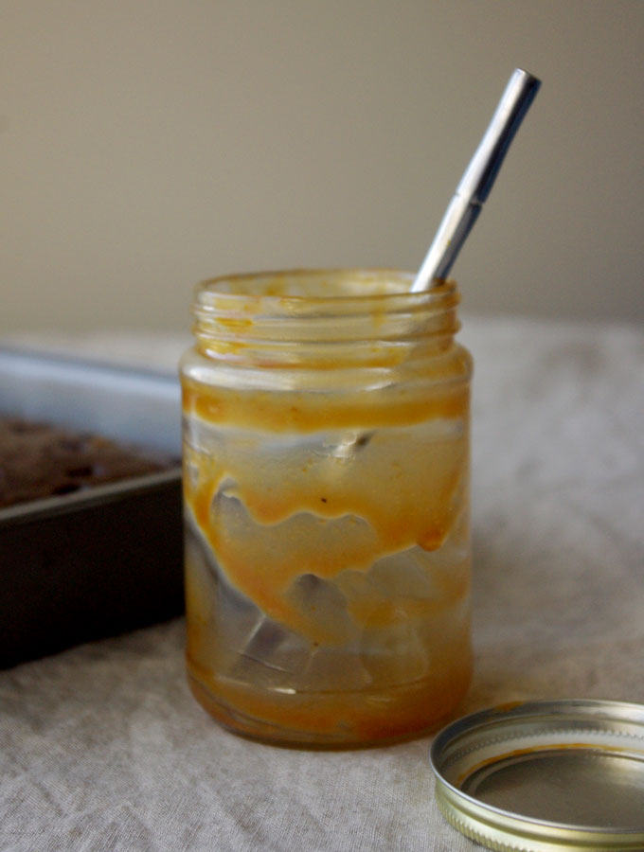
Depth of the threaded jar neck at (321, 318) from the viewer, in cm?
40.9
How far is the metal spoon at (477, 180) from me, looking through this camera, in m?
0.415
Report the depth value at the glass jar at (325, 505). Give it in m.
0.415
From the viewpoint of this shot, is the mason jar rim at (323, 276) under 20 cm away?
no
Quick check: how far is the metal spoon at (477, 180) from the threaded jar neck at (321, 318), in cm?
5.3
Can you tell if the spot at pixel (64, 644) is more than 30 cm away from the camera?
yes
